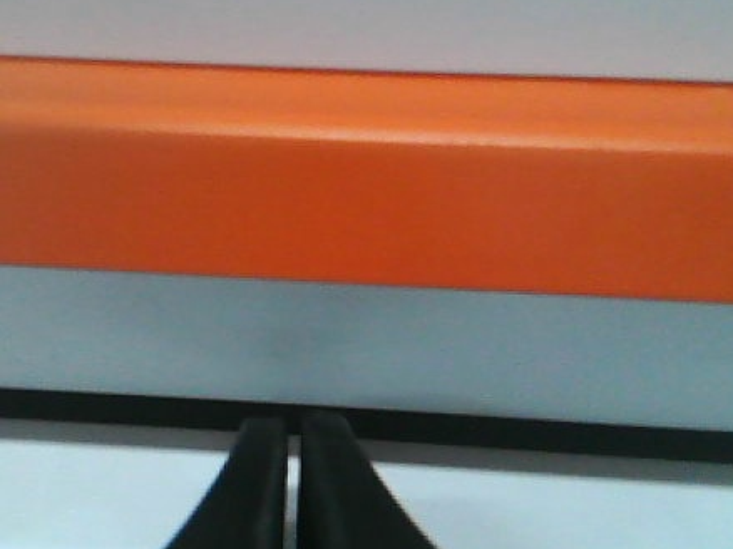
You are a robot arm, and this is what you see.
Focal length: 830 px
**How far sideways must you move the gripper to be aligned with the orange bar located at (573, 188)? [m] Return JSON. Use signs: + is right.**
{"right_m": 0.033}

